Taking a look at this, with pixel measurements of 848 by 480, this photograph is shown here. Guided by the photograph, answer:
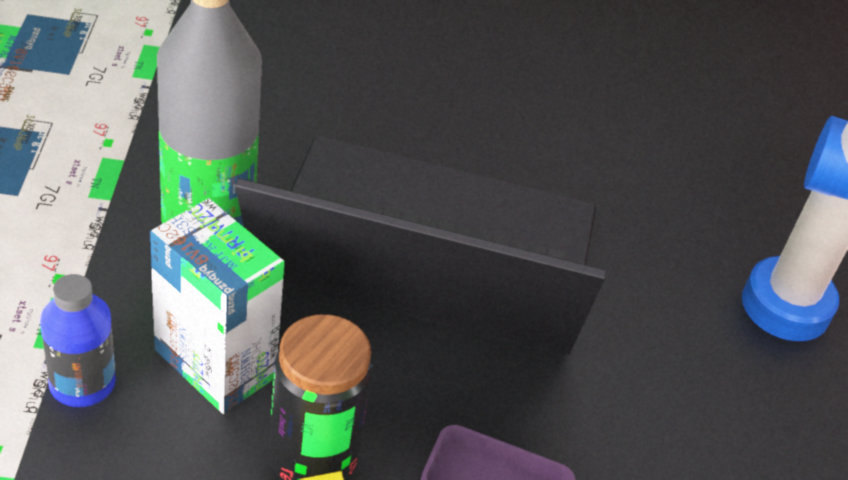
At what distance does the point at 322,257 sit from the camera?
1.116 m

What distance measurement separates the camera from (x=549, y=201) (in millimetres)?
1317

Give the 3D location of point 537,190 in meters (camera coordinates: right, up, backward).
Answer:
(0.121, 0.053, -1.326)

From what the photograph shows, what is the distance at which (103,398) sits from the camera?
1.084 m

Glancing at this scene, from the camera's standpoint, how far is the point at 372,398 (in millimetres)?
1123

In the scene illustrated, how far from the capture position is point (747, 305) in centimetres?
125.0

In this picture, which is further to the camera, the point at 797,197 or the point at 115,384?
the point at 797,197

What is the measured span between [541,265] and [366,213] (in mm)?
149

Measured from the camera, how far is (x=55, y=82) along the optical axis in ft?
7.745

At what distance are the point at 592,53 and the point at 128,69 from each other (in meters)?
1.182

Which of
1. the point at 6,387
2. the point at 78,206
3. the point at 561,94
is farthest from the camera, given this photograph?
the point at 78,206

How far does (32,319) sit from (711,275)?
44.83 inches

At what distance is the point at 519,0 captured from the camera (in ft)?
5.216

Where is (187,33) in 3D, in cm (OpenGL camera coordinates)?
(-19.3, 16.9, -102.0)

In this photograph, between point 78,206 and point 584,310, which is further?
point 78,206

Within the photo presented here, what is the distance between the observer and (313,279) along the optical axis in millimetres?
1171

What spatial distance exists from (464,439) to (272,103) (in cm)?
48.7
